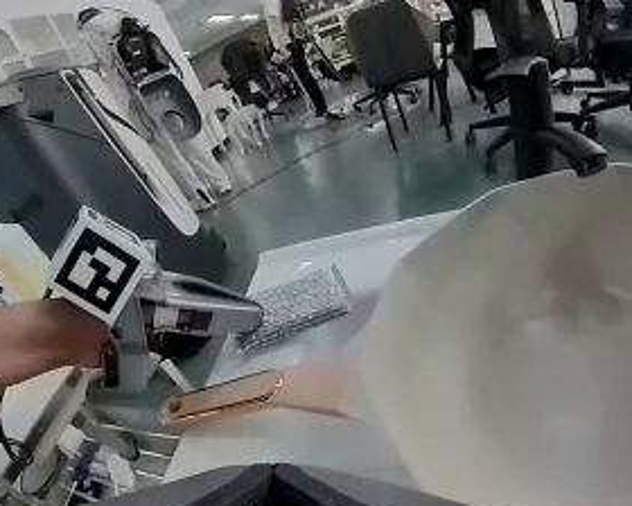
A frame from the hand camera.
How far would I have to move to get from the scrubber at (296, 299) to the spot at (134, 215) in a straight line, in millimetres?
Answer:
It's about 945mm.
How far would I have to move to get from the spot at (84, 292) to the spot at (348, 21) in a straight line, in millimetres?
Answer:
It's about 1857mm.
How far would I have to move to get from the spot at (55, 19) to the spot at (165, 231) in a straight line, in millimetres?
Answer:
It's about 2389mm.
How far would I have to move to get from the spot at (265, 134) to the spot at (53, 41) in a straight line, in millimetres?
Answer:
It's about 2477mm.
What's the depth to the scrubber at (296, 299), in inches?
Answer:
14.4in.
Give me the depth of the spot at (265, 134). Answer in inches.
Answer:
159.0in from the camera.
